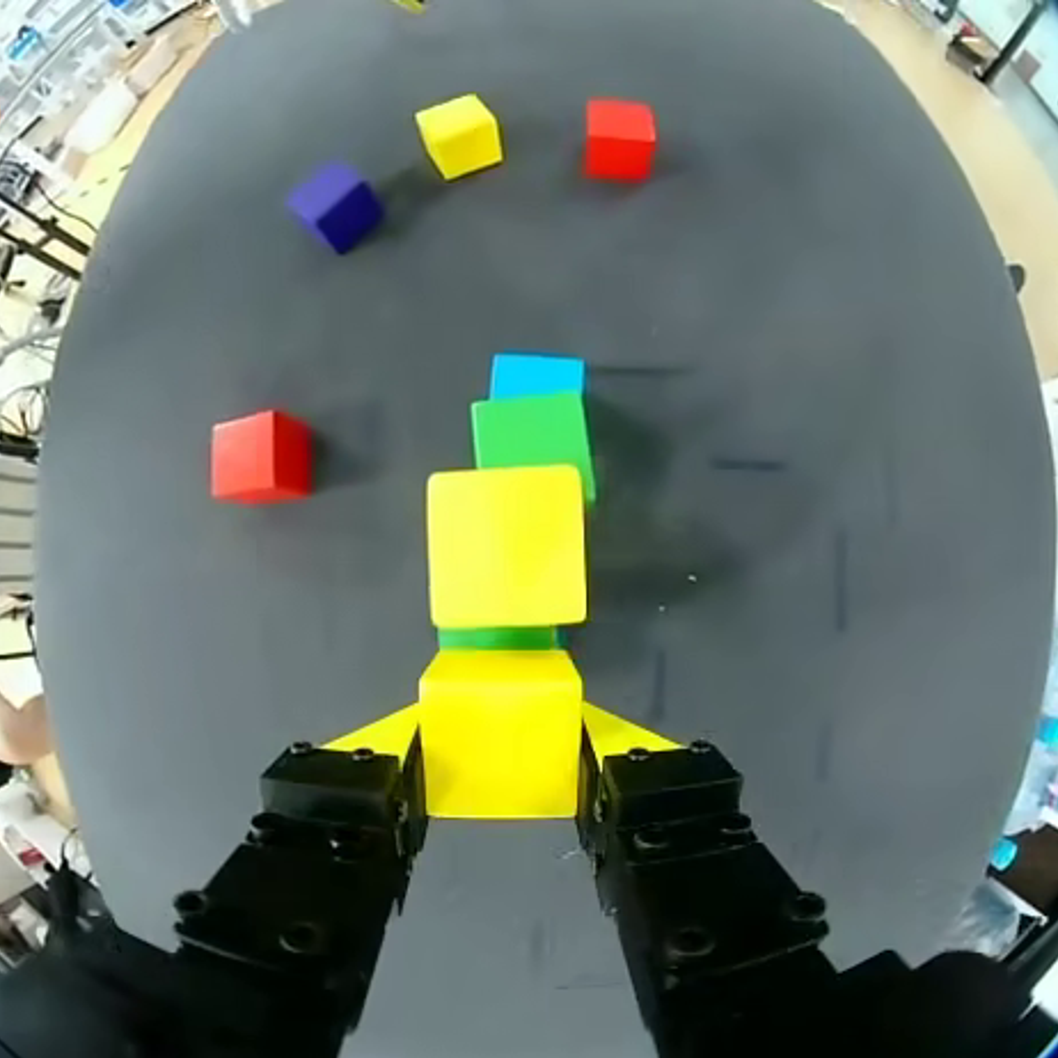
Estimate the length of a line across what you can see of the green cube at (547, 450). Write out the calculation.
Real size ≈ 2.9 cm
Edge pixels: (474, 456), (588, 447)
Size in the image = √((588 - 474)² + (456 - 447)²) = 114 px
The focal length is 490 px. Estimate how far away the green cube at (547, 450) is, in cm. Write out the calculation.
Distance from the camera = focal length × real size / size in the image = 490 × 2.9 / 114 = 12.5 cm
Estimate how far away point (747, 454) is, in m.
0.175
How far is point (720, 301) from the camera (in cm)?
17.8
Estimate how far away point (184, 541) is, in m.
0.190
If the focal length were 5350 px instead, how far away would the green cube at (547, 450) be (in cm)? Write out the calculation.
Distance from the camera = focal length × real size / size in the image = 5350 × 2.9 / 114 = 136.1 cm
